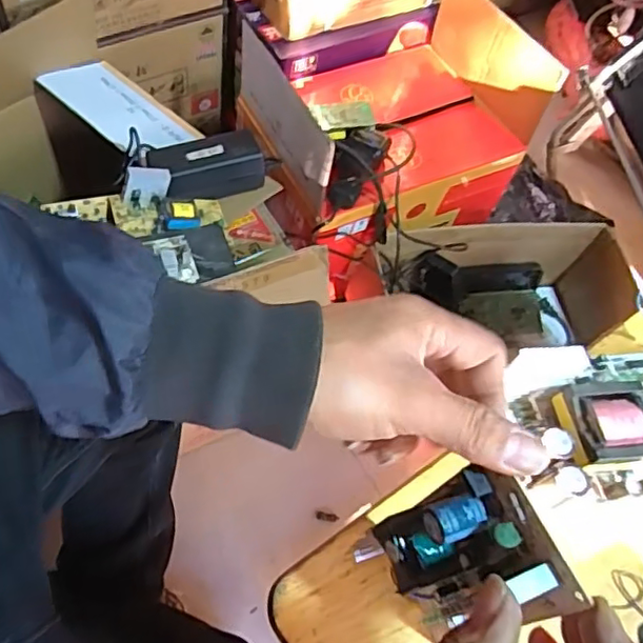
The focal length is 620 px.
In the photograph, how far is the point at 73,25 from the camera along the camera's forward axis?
2.982 ft

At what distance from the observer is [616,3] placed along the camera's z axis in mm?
1327

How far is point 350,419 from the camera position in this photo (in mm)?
266

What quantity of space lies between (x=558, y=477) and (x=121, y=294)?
304 mm

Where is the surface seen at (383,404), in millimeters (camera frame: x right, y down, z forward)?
(23, 34, 266)

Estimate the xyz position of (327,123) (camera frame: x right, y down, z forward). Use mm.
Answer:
(2, -285, 895)

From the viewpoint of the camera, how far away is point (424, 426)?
0.890ft

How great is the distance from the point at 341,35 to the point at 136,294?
3.037ft

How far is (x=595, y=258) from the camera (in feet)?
3.643

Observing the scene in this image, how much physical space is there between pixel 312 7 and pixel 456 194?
0.377 meters

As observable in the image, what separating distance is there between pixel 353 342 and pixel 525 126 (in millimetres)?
863

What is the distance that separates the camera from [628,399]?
1.452 feet

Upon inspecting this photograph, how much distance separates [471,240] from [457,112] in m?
0.216

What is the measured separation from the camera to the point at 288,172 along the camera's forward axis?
0.877 meters

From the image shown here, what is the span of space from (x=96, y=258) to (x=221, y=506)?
0.772 metres

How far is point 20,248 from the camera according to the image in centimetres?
23.8

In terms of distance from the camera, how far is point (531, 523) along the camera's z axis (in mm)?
286

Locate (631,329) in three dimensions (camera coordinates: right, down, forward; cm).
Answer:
(23.7, 0.6, 52.8)
